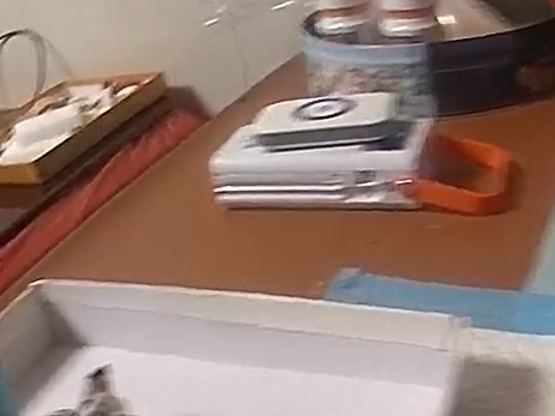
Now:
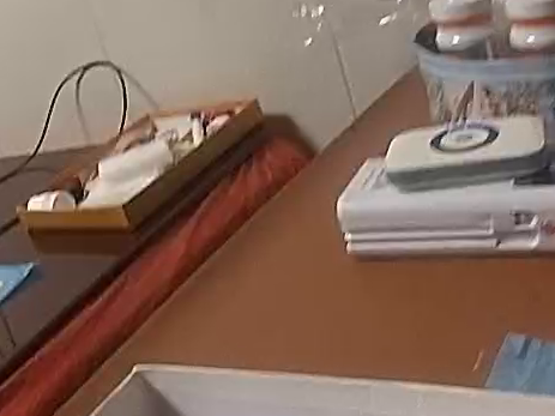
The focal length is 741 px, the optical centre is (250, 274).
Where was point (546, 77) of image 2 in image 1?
[409, 61]
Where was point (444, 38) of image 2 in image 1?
[325, 25]
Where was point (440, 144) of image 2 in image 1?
[302, 113]
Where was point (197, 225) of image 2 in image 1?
[99, 184]
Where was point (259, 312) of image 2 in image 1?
[141, 248]
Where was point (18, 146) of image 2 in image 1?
out of view
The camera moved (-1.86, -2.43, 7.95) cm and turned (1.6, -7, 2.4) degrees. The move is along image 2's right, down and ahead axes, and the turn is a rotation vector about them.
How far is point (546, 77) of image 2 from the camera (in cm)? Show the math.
In image 1: (409, 61)
Lens distortion: too large to triangulate
Estimated depth: about 48.4 cm
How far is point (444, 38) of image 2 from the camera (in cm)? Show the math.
In image 1: (325, 25)
Lens distortion: too large to triangulate
Estimated depth: about 56.3 cm
